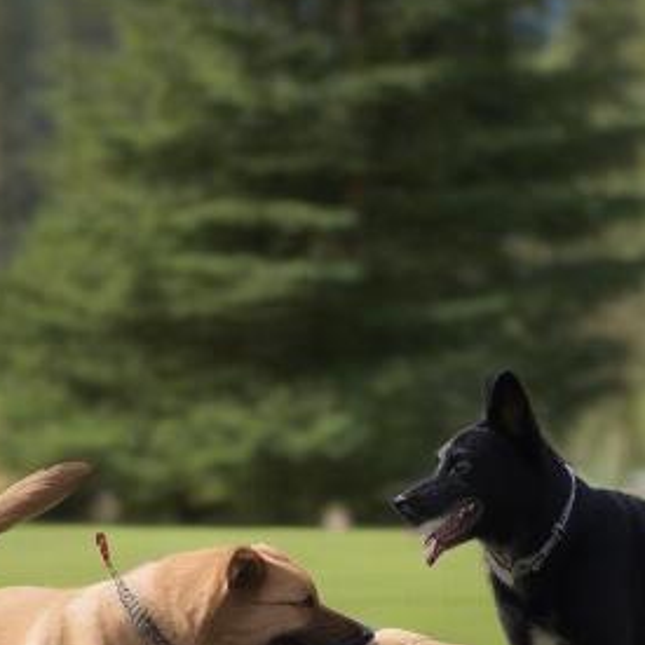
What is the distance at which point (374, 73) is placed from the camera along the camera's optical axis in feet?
113

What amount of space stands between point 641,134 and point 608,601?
27.9 m

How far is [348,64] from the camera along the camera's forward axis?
3563 cm

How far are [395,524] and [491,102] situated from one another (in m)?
6.03

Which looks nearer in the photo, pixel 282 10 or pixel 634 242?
pixel 282 10

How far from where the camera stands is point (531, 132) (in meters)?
35.2

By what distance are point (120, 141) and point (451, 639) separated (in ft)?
63.8

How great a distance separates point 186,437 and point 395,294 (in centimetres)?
373

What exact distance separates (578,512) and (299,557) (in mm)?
14279

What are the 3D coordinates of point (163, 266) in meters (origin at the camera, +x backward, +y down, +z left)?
(-34.35, -0.70, 1.99)

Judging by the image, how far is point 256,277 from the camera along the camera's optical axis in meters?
33.8

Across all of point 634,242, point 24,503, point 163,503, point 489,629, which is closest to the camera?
point 24,503

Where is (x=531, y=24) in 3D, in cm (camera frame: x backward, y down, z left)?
(-3848, -416, -292)

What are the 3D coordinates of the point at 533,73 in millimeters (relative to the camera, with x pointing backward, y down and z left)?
(-35721, -3227, -2743)

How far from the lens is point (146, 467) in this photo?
111ft

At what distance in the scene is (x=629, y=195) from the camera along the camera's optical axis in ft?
117

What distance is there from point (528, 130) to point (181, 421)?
19.4ft

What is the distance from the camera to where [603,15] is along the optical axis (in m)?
65.3

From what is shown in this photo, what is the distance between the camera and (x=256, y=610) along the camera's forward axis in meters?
7.64

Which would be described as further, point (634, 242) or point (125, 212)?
point (634, 242)

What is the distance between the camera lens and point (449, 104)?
3551cm

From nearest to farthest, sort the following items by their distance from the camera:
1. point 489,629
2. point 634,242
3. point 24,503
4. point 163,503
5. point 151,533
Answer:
point 24,503
point 489,629
point 151,533
point 163,503
point 634,242
